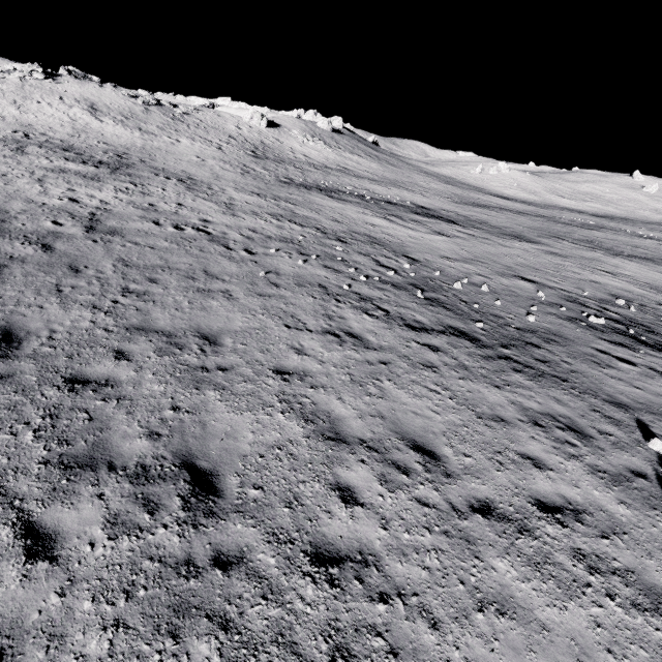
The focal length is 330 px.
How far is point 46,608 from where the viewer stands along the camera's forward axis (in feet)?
12.0

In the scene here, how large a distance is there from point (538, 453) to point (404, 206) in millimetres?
30465

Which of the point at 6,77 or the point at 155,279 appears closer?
the point at 155,279

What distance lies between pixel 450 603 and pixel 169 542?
3.83 metres

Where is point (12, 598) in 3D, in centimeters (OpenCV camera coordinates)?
(-354, 298, 368)

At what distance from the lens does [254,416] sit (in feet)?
21.6

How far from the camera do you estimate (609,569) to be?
5105mm

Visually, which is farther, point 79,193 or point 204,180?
point 204,180

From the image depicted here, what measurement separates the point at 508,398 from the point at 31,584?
30.6ft

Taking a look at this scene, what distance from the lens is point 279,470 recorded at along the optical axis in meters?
5.66

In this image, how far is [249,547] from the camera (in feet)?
14.9

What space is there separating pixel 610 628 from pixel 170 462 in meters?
6.71

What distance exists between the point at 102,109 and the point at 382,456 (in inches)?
2109

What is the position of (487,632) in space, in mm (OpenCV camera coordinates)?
(1977, 3804, 4176)

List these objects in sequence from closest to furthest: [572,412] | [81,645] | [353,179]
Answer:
[81,645] < [572,412] < [353,179]

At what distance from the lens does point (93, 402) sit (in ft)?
20.4

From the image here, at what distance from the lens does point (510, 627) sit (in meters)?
4.26

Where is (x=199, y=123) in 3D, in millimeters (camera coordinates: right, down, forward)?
(-18702, -29409, 46938)

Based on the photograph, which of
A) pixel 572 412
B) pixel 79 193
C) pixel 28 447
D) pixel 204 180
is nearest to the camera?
pixel 28 447

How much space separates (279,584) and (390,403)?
420cm

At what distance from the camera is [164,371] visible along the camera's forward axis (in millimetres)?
7270

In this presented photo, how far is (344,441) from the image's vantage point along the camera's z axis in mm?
6426

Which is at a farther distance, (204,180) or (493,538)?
(204,180)
